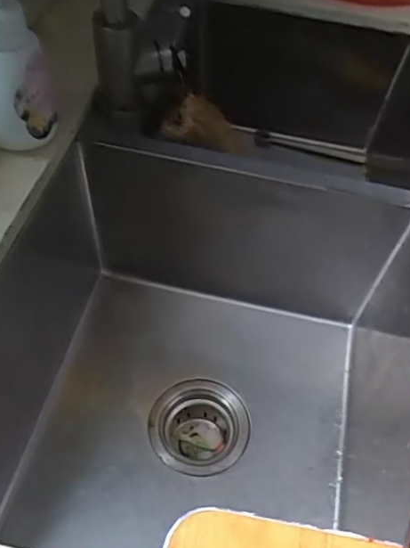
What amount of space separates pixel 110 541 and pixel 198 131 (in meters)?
0.42

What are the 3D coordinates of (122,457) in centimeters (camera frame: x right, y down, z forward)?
(-8.6, 19.1, 54.8)

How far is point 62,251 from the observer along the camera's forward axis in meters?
0.66

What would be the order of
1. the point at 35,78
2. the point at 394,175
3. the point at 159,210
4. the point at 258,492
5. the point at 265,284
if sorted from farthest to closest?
the point at 394,175, the point at 265,284, the point at 159,210, the point at 258,492, the point at 35,78

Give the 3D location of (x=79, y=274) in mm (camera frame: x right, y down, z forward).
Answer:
(-160, 1, 687)

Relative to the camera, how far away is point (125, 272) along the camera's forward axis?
677mm

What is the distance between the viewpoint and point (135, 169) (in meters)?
0.56

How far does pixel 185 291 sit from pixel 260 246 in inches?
4.42

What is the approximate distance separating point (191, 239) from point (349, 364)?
0.24m

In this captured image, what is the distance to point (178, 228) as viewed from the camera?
2.033ft

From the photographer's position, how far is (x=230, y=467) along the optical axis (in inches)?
21.71

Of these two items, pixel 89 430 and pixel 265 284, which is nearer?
pixel 89 430

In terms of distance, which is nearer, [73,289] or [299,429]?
[299,429]

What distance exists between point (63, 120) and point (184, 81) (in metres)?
0.14

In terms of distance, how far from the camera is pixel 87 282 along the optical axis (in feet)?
2.28

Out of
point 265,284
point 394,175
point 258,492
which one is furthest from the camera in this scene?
point 394,175

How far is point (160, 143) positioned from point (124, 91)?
7.7 cm

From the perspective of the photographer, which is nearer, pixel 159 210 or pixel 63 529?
pixel 63 529

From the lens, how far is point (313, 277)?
660 mm

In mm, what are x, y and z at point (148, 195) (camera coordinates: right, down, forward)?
(-62, -85, 588)

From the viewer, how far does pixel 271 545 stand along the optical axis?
29.8cm

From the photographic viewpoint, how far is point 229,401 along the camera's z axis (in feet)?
1.90

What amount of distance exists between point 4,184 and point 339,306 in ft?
1.38
